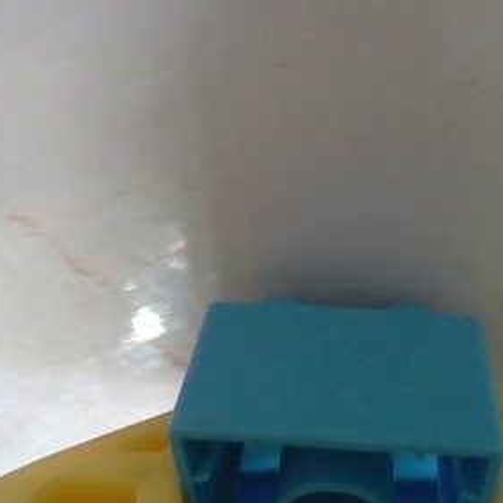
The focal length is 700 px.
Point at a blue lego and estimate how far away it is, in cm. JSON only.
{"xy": [351, 480], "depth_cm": 7.5}
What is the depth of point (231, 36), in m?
0.07
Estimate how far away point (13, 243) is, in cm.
9.3
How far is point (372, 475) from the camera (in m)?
0.08
